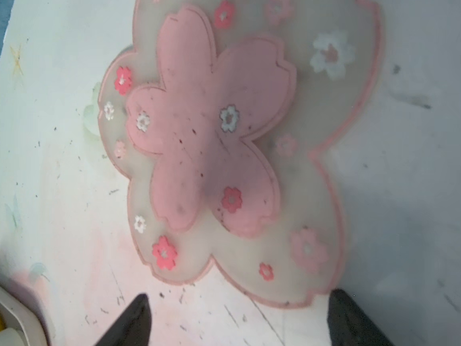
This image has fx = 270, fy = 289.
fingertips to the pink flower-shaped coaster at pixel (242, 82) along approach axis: 1.9 in.
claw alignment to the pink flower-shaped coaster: 0.1 in right, 2.4 in up.
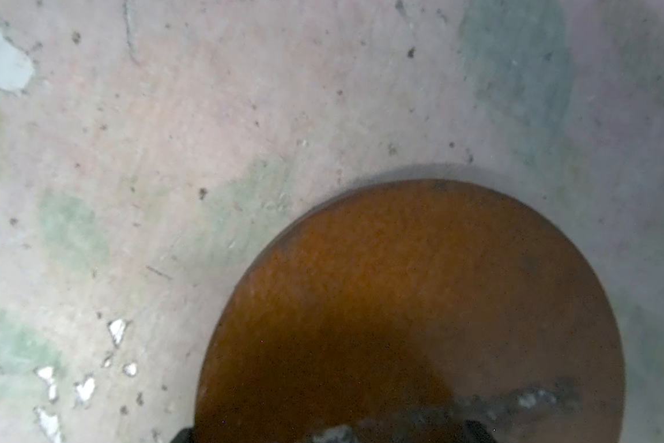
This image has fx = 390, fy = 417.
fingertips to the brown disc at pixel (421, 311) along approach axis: 0.5 in.
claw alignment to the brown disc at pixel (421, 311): 0.9 in right, 1.1 in up.
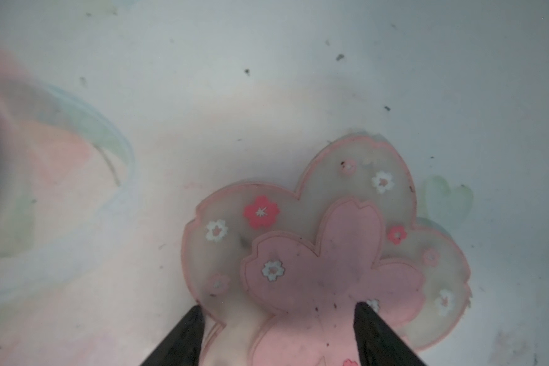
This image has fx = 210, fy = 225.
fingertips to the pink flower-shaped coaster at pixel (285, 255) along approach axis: 0.6 in.
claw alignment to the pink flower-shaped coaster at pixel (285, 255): 0.2 in right, 0.7 in up.
